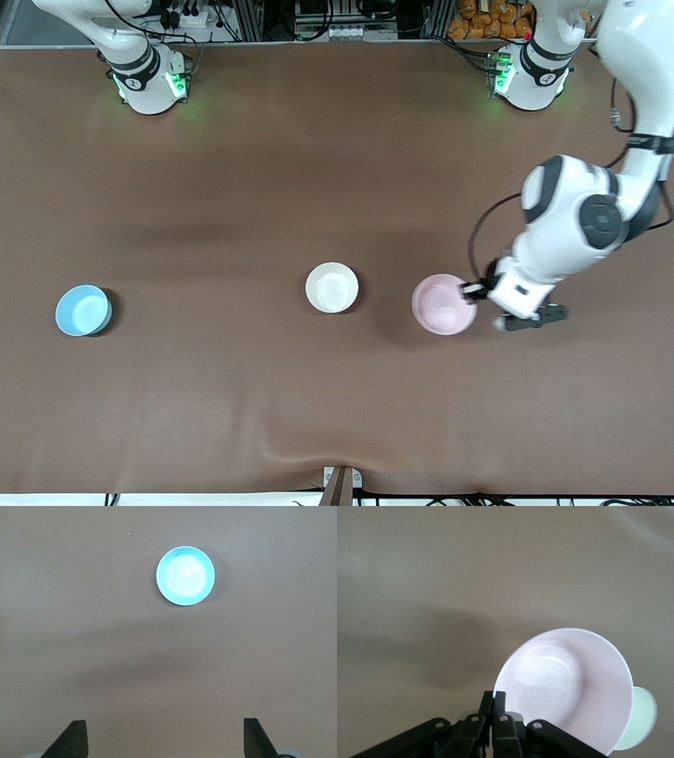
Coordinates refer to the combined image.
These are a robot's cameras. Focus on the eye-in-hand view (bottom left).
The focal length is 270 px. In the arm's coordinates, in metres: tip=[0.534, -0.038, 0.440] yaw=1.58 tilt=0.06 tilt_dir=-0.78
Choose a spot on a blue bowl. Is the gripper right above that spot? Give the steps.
Blue bowl: at (185, 575)
Spot straight below the gripper: (184, 621)
Offset right in the picture ≈ 0.005 m
Offset up in the picture ≈ 0.103 m
Picture right, in the arm's axes = (cos(yaw), sin(yaw)) = (cos(1.58), sin(1.58)) = (-0.009, 1.000)
Picture up, in the arm's axes = (-sin(yaw), cos(yaw)) = (-1.000, -0.009)
Move = offset right · picture right + offset up · picture up = 0.005 · (-0.009, 1.000) + 0.103 · (-1.000, -0.009) = (-0.103, 0.004) m
Goal = tip + move = (0.534, -0.038) + (-0.103, 0.004) = (0.431, -0.034) m
Distance to move = √((-0.103)² + 0.004²) = 0.103 m
Lined up (within 0.02 m)? 0.103 ≥ 0.02, so no
